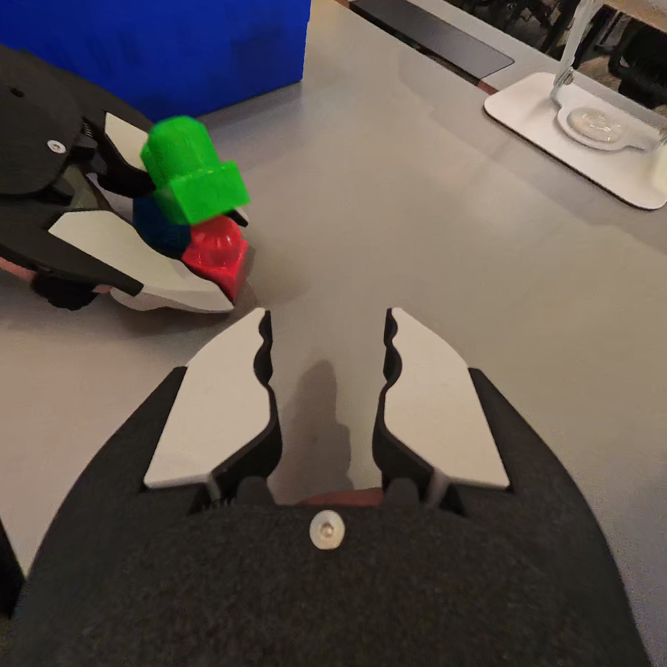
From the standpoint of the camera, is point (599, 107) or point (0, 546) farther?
point (599, 107)

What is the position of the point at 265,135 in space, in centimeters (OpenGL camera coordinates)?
(-7.0, 20.3, -29.1)

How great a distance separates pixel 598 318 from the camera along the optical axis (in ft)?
0.771

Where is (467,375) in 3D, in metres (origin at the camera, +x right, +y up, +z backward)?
(0.041, -0.013, -0.088)

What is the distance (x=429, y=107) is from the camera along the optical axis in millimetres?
342

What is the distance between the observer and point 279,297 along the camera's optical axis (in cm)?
21.3

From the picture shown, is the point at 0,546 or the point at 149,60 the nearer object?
the point at 149,60

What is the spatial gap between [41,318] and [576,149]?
1.738 feet

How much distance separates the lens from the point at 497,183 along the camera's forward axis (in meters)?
0.295

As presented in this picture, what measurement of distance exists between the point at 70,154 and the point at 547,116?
480mm

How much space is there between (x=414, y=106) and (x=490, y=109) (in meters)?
0.093

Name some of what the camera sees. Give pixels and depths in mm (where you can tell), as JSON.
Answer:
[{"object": "black flat panel", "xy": [432, 38], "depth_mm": 419}, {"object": "blue box", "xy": [155, 46], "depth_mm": 225}, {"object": "grey table", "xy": [432, 249], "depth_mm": 249}, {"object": "clear post", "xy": [574, 44]}]

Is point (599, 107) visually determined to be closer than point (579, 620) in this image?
No

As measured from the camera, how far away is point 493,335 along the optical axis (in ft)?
0.717

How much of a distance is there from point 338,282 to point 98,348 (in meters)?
0.168

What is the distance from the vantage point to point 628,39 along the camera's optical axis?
1084mm

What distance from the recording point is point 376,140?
306 mm

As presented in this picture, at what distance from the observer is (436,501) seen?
0.215 feet
